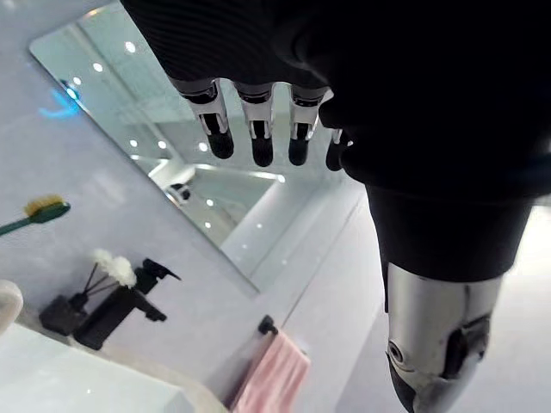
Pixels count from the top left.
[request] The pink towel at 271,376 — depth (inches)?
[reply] Maybe 33.2 in.
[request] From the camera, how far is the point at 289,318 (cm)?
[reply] 93.9 cm, roughly.
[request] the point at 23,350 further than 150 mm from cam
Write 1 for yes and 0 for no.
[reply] 1
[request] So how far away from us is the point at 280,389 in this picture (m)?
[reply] That's 0.842 m.
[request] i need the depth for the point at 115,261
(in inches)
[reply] Depth: 17.3 in.
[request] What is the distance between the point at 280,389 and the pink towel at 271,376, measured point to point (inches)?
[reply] The distance is about 2.0 in.
